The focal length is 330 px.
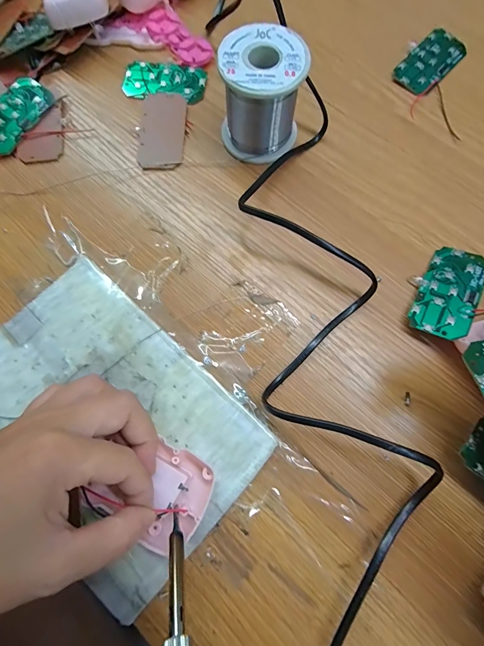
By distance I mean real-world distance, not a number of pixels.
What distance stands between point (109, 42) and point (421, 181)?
31.3cm

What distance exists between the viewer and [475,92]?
0.301 m

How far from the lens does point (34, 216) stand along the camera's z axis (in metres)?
0.269

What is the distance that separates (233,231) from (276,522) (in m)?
0.208

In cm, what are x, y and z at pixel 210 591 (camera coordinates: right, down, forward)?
(-1.9, 16.2, 19.6)

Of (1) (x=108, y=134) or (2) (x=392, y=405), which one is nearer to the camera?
(2) (x=392, y=405)

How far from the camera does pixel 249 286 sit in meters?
0.250

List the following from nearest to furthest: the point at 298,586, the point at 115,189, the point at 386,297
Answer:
the point at 298,586, the point at 386,297, the point at 115,189

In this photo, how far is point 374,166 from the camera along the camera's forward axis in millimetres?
279

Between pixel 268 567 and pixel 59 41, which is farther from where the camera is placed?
pixel 59 41

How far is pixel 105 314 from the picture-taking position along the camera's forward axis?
0.781ft

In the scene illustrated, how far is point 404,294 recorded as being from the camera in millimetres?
247

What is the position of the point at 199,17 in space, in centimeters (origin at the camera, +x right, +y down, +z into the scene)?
(-4.5, -32.0, 35.4)

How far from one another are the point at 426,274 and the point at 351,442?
0.441ft

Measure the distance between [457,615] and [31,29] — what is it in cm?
55.4

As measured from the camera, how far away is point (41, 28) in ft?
0.995

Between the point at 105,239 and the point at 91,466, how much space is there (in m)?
0.179

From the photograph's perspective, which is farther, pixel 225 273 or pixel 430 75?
pixel 430 75

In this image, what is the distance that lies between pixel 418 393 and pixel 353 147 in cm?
20.5

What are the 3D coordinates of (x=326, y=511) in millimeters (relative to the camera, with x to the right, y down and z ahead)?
(53, 119, 208)

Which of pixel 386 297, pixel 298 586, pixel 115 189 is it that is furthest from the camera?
pixel 115 189

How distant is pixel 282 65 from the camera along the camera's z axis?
22.6cm

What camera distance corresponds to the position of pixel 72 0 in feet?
0.943
